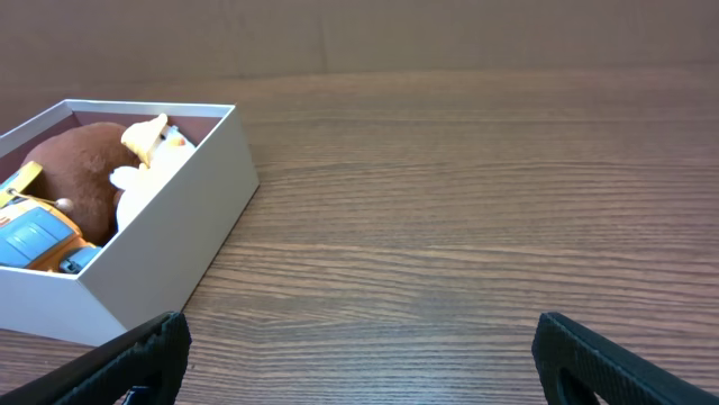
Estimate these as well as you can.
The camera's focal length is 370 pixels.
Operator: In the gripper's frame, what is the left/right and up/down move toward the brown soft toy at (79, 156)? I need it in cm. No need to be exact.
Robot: left by 24, then down by 2
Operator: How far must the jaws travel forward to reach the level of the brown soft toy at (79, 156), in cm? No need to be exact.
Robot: 22
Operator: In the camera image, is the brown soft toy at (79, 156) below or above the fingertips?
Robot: above
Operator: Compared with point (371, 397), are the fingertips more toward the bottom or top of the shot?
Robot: top
